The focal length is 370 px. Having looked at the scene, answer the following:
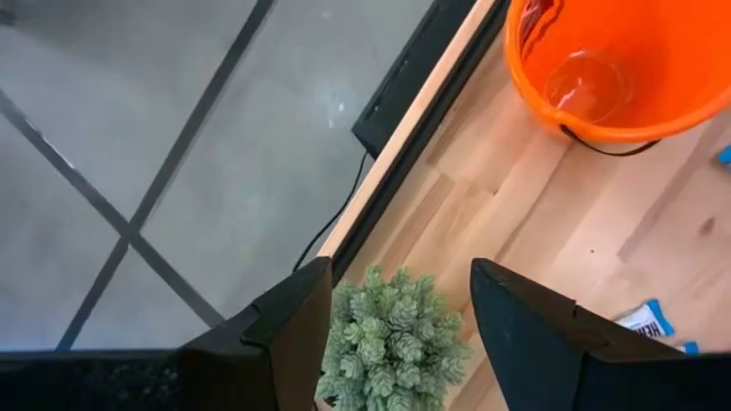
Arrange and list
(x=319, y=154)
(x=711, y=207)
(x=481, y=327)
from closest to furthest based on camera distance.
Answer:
1. (x=481, y=327)
2. (x=711, y=207)
3. (x=319, y=154)

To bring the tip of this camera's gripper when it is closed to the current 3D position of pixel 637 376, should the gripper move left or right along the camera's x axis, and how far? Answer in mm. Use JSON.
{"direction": "right", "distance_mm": 26}

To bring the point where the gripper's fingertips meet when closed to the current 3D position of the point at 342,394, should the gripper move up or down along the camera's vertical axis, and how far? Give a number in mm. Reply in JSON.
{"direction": "down", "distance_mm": 139}

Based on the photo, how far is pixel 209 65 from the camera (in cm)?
157.0

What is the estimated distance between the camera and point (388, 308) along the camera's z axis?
31.6 cm

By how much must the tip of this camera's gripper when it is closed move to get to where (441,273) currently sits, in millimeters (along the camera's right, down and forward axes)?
(72, 54, 311)

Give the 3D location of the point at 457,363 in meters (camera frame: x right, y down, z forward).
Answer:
(0.074, 0.129, 0.307)

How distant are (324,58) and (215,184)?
26.46 inches

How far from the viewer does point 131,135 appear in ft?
5.503

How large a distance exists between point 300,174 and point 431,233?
1046 millimetres

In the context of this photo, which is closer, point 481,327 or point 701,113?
point 481,327

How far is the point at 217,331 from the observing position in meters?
0.064

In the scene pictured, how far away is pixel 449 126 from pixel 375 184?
0.109 meters

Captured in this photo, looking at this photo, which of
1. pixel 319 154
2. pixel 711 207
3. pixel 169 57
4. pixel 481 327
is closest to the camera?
pixel 481 327

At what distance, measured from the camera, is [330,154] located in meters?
1.374

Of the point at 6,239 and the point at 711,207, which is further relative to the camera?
the point at 6,239

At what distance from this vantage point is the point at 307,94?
1421 mm

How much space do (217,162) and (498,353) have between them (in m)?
1.597

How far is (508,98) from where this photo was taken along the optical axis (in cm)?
41.0

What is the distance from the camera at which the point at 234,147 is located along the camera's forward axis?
1.506 m

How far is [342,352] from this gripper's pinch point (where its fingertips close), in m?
0.232

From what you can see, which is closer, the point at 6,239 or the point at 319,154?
the point at 319,154

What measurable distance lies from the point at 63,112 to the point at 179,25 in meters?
0.778

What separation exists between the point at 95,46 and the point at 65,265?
106.9cm

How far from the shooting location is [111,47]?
1.748 meters

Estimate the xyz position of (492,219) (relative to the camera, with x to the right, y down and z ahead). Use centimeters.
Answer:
(13.6, 1.2, 40.7)

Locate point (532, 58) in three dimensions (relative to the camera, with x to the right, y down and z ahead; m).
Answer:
(0.166, -0.152, 0.371)
